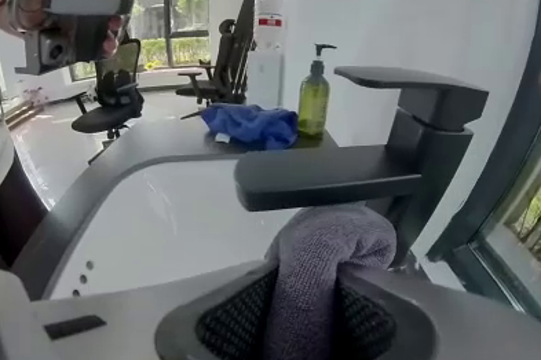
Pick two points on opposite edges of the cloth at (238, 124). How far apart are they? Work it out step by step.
Physical size ≈ 19.5 cm
Endpoints: (204, 121), (296, 131)
Apparent size = √((296 - 204)² + (131 - 121)²) = 93 px
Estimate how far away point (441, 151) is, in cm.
11.3
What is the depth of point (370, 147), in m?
0.146
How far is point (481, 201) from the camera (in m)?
0.421
